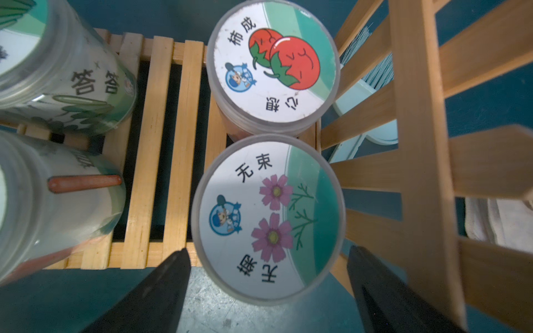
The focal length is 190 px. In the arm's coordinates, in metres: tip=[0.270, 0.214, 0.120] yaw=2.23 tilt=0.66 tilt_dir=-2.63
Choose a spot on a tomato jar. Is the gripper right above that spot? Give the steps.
Tomato jar: at (272, 62)
Going straight down, the gripper lands at: (267, 263)
Error right in the image ≈ 0.001 m
Error up in the image ≈ 0.106 m
Image right, in the arm's axes = (cos(yaw), sin(yaw)) = (cos(2.23), sin(2.23)) = (-0.612, 0.790)
Image up, in the arm's axes = (-sin(yaw), cos(yaw)) = (-0.790, -0.612)
Move = error right × image right + error up × image up = 0.001 × (-0.612, 0.790) + 0.106 × (-0.790, -0.612) = (-0.084, -0.064) m
New position = tip + move = (0.270, 0.214) + (-0.084, -0.064) = (0.186, 0.150) m
Length of the move = √((-0.084)² + (-0.064)²) = 0.106 m
Lined up (within 0.02 m)? 0.106 ≥ 0.02, so no
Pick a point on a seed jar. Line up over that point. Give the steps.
Seed jar: at (268, 219)
Going straight down, the gripper lands at: (267, 263)
Error right in the image ≈ -0.001 m
Error up in the image ≈ 0.020 m
Image right, in the arm's axes = (cos(yaw), sin(yaw)) = (cos(2.23), sin(2.23)) = (-0.612, 0.790)
Image up, in the arm's axes = (-sin(yaw), cos(yaw)) = (-0.790, -0.612)
Move = error right × image right + error up × image up = -0.001 × (-0.612, 0.790) + 0.020 × (-0.790, -0.612) = (-0.015, -0.013) m
New position = tip + move = (0.270, 0.214) + (-0.015, -0.013) = (0.255, 0.201) m
Length of the move = √((-0.015)² + (-0.013)²) = 0.01985 m
Lined up already (within 0.02 m)? 0.01985 < 0.02, so yes
